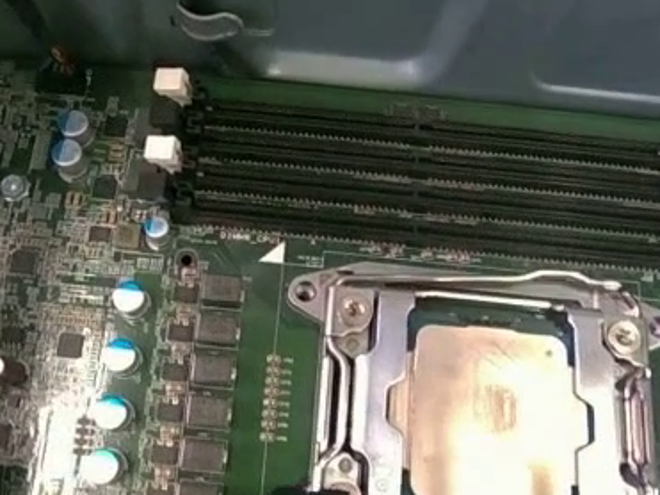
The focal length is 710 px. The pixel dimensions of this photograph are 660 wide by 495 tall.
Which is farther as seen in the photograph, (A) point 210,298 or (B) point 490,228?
(B) point 490,228

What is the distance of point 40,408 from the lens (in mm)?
170

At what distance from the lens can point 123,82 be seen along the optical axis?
0.656 feet

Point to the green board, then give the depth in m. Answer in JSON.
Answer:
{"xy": [36, 349], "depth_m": 0.174}

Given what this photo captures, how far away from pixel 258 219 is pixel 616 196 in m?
0.10

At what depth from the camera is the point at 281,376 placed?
7.05 inches

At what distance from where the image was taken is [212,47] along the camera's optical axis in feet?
0.64

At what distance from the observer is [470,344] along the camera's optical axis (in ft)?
0.59

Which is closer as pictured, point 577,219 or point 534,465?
point 534,465

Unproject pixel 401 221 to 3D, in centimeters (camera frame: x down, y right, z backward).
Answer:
(-0.7, 1.9, -19.3)

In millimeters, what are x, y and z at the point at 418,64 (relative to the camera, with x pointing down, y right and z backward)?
(-52, 25, -203)

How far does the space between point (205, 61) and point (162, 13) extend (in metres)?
0.02

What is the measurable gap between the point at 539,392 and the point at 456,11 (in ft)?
0.32

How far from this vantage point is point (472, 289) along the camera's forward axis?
18.9cm

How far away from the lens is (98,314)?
0.18 m

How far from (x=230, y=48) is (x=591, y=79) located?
0.330 feet

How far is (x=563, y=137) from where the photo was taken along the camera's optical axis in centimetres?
20.6
